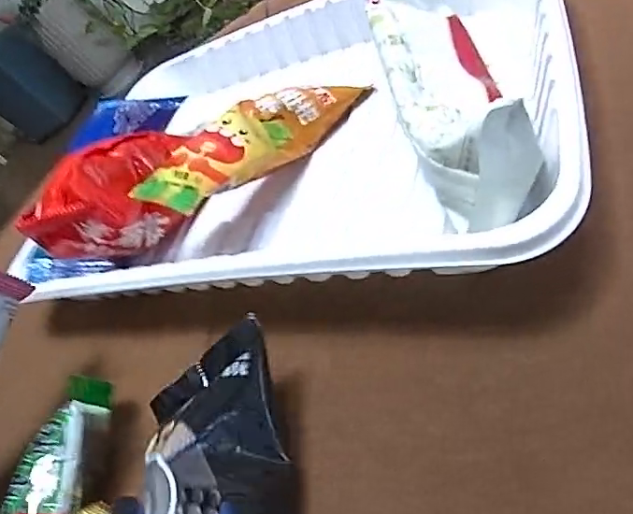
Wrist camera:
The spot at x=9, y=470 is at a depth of 23cm.
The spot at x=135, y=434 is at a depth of 20cm.
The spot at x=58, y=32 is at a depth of 197cm.
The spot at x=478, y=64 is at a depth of 21cm.
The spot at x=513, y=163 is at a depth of 16cm.
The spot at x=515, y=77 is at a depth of 21cm.
